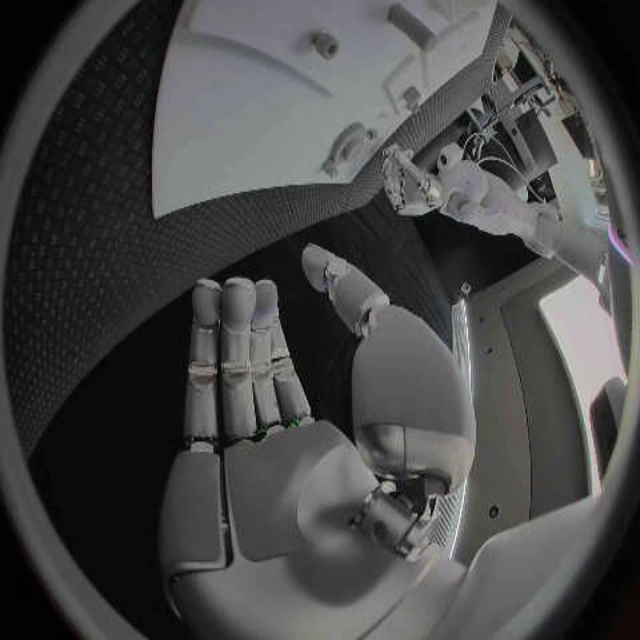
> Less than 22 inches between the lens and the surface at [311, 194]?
Yes.
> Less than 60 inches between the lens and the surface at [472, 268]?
No.
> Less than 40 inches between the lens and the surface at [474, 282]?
No.
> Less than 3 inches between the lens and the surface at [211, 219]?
No.
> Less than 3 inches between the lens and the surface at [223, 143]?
No.
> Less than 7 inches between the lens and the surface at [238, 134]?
Yes.
